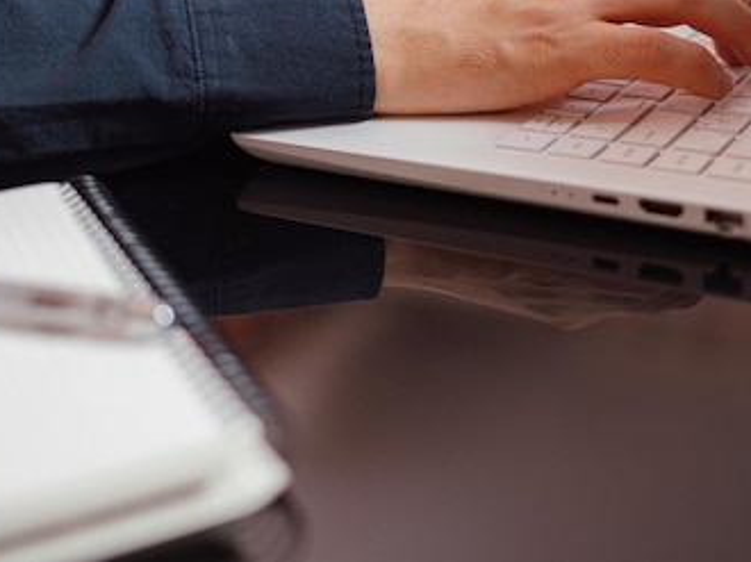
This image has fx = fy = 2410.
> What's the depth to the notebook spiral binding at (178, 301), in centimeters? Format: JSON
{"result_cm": 76.4}
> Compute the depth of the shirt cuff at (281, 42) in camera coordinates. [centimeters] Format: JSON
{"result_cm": 93.9}
